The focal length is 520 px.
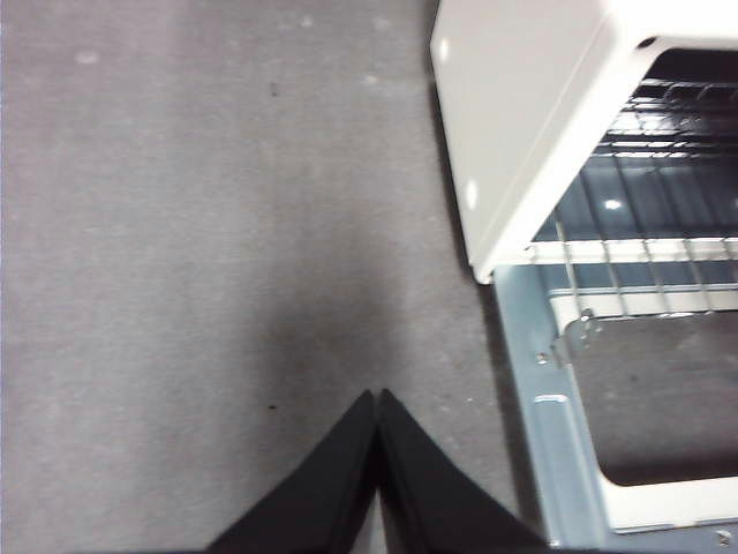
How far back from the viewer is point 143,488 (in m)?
0.27

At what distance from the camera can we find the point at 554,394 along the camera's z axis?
0.909 feet

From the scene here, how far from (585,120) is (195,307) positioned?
0.786 feet

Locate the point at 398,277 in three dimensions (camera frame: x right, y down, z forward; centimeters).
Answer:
(1.4, 0.0, 34.8)

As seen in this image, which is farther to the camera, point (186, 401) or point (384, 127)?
point (384, 127)

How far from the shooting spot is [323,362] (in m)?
0.31

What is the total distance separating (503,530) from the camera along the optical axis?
6.7 centimetres

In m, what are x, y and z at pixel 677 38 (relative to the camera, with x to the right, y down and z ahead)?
(0.096, -0.077, 0.169)

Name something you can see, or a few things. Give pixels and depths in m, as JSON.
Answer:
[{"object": "grey table", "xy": [174, 231], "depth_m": 0.347}]

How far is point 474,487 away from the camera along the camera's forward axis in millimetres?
78

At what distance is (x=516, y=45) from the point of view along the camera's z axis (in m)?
0.25

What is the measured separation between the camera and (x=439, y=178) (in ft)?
1.29

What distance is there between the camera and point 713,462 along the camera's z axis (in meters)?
0.31

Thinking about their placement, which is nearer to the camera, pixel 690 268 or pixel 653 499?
pixel 653 499

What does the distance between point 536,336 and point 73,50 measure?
0.41 meters

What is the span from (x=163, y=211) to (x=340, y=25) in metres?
0.24

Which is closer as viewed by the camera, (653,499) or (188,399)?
(653,499)

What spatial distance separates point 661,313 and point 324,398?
0.743ft
